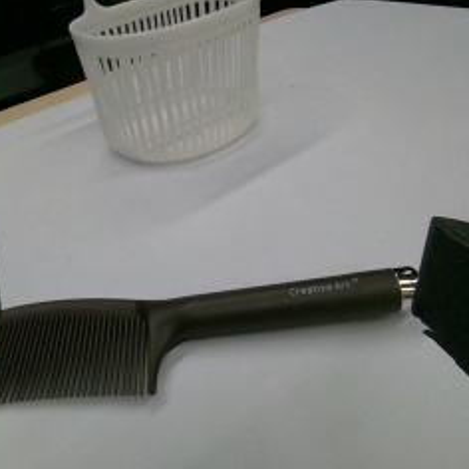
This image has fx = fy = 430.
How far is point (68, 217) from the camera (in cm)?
27.8
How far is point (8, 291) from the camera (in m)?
0.232
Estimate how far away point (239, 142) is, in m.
0.328
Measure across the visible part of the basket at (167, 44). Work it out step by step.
Real span ≈ 11.9 cm
Edges: (86, 77), (255, 77)
Span in pixels = 255 - 86 = 169 px
